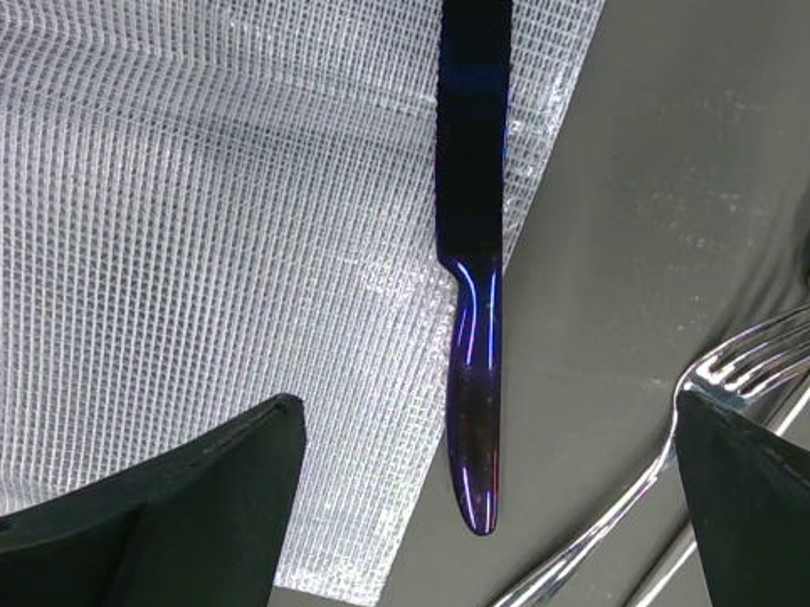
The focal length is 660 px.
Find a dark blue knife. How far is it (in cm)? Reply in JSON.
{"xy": [476, 27], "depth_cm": 16.4}
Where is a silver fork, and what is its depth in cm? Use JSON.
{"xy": [773, 352], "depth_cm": 20.9}
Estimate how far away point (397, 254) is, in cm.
19.1
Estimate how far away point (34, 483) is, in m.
0.220
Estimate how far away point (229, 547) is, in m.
0.107
